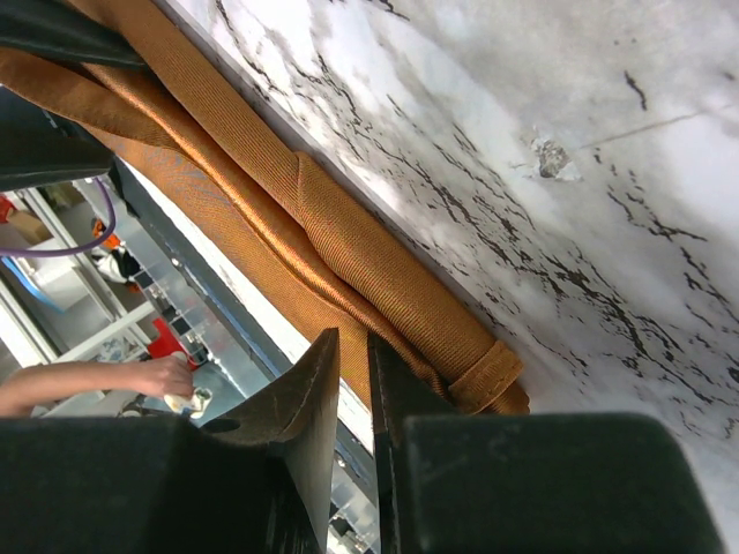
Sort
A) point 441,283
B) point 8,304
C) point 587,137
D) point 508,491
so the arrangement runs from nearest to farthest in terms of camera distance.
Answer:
point 508,491 → point 587,137 → point 441,283 → point 8,304

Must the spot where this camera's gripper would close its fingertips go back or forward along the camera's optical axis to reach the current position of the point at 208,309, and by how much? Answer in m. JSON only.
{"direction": "forward", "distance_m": 0.350}

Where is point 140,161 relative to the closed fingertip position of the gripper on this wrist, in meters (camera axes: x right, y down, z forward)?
(-0.082, -0.065, 0.022)

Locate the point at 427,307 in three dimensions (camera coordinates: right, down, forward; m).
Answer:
(0.013, 0.007, 0.108)

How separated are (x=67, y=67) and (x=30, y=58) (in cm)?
1.3

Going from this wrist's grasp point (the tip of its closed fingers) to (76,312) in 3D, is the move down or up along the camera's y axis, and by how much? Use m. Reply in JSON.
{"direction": "down", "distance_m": 0.135}

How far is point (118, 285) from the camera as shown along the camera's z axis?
211.6 cm

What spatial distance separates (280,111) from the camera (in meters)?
0.120

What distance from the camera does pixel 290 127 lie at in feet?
0.395

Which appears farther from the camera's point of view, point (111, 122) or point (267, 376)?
point (267, 376)

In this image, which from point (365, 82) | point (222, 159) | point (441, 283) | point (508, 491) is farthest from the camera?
point (222, 159)

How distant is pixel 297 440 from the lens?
2.71 inches

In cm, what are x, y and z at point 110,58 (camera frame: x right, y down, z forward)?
(-7.7, -6.5, 13.1)

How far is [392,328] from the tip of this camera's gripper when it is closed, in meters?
0.033

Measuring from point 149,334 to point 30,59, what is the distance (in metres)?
2.222

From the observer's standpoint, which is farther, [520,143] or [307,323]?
[307,323]

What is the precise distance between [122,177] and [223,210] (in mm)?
308

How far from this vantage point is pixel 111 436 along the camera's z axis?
3.3cm

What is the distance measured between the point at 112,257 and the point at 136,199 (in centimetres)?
197.0

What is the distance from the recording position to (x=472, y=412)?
0.106m

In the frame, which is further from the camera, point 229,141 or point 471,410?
point 229,141

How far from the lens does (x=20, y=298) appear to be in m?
2.017

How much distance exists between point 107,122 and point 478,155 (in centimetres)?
14.3

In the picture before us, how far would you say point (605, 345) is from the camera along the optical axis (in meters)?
0.082

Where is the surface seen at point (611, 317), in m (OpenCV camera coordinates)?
(0.041, 0.007, 0.077)

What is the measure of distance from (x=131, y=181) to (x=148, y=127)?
0.264 meters

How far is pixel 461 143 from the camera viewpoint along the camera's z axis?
0.259 ft
